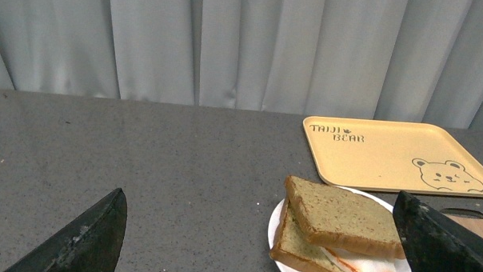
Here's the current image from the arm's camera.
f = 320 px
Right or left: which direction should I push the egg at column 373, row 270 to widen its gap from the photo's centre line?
right

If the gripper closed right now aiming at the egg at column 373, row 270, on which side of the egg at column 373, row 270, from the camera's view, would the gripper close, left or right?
left

